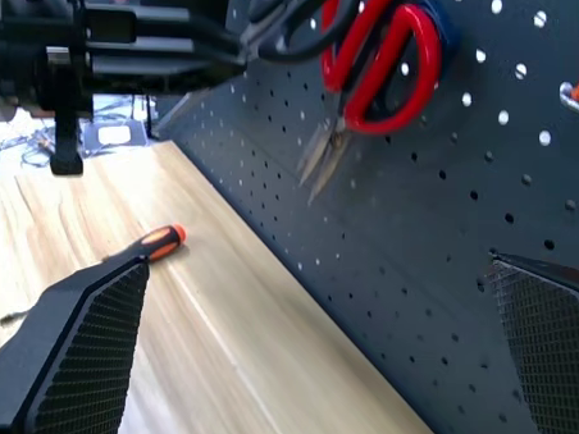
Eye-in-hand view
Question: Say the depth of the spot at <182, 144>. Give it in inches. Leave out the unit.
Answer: 26.0

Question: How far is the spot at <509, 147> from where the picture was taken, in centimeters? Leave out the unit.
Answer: 24.5

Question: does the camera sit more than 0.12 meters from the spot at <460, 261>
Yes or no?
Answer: yes

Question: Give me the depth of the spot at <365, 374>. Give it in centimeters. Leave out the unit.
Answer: 40.4

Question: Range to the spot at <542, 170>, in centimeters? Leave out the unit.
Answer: 23.5

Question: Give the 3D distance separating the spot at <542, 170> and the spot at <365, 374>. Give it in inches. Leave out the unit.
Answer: 9.1

